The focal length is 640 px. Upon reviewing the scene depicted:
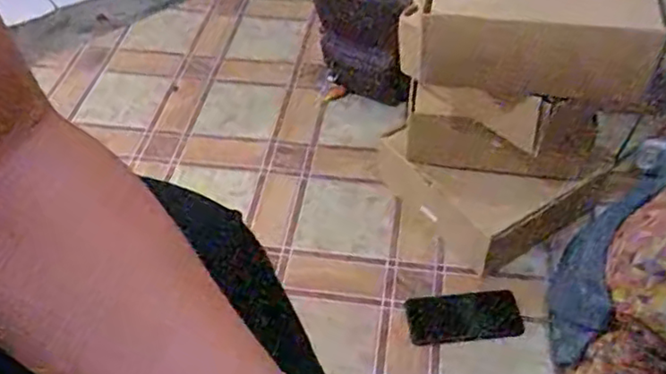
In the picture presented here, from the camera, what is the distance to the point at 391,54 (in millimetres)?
1173

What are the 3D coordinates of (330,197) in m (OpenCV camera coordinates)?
(-0.004, 0.018, 1.096)

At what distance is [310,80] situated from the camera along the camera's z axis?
132.9cm

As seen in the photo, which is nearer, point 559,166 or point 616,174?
point 559,166

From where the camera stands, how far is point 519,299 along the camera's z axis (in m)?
0.910

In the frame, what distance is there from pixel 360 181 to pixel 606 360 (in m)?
0.483

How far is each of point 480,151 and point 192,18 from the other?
2.761 feet

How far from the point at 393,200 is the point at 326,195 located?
4.96 inches

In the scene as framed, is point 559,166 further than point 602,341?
Yes

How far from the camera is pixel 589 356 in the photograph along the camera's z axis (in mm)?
799

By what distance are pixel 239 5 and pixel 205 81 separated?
290 mm

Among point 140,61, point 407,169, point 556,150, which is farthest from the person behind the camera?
point 140,61

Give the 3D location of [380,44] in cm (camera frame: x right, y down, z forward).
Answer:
(9.1, -27.0, 121.1)

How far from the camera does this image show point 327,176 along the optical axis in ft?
3.697

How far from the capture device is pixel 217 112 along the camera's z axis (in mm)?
1305

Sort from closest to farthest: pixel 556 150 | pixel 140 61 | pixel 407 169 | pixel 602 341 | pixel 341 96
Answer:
pixel 602 341 → pixel 556 150 → pixel 407 169 → pixel 341 96 → pixel 140 61

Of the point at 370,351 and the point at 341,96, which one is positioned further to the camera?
the point at 341,96

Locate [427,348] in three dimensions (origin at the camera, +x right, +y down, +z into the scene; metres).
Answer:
(0.130, 0.222, 0.878)

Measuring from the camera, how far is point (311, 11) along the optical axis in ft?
4.556

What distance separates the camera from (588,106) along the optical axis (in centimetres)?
79.1

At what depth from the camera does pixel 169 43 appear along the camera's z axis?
142.7 centimetres

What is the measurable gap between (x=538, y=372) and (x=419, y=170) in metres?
0.352

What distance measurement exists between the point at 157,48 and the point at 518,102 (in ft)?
2.917
